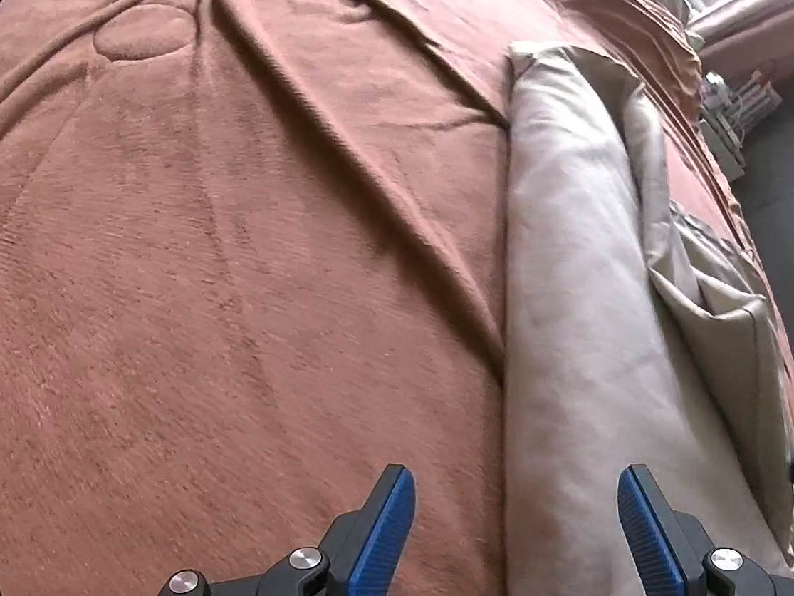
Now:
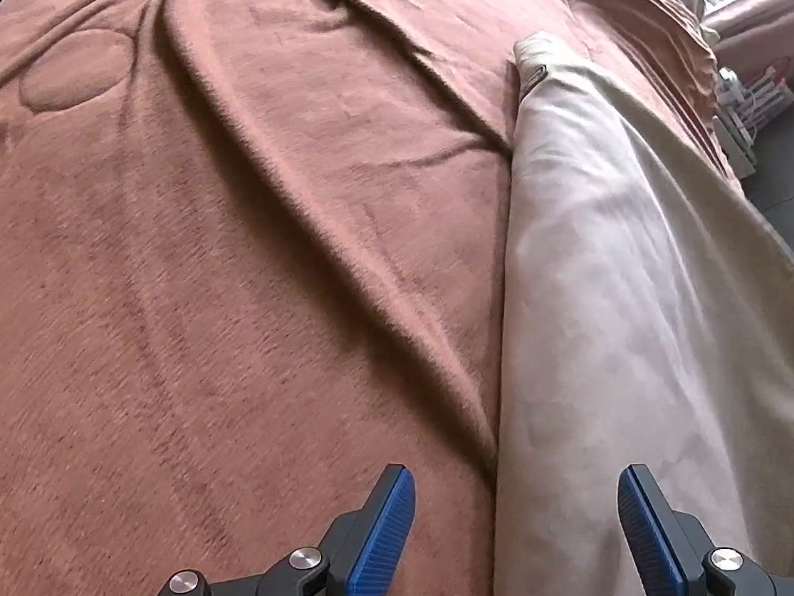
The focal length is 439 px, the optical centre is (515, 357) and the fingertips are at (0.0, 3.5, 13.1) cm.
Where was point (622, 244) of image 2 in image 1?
[603, 184]
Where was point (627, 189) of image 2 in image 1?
[606, 146]
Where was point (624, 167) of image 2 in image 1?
[603, 130]
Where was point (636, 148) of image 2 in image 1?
[614, 120]
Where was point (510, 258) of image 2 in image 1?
[511, 201]
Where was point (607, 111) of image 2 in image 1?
[588, 89]
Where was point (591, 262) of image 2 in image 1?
[578, 194]
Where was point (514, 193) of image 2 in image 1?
[512, 155]
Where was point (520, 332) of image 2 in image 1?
[521, 251]
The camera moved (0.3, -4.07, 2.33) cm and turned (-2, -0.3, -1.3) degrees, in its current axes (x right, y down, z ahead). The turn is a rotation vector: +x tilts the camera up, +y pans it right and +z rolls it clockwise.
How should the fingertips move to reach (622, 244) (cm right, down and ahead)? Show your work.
Same point in image 1: (603, 184)
Lens distortion: too large to triangulate
Depth by eye ~ 16.8 cm
Right of the camera ~ 4.3 cm
Down from the camera ~ -4.5 cm
Offset = (right, down, depth) - fingertips = (4.3, -4.5, 16.8) - (0.0, 3.5, 13.1) = (4.3, -8.0, 3.7) cm
Is that point where the fingertips would close? no
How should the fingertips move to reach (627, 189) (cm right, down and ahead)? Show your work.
Same point in image 1: (606, 146)
Lens distortion: too large to triangulate
Depth by eye ~ 18.8 cm
Right of the camera ~ 5.2 cm
Down from the camera ~ -7.7 cm
Offset = (right, down, depth) - fingertips = (5.2, -7.7, 18.8) - (0.0, 3.5, 13.1) = (5.2, -11.2, 5.7) cm
Is that point where the fingertips would close? no
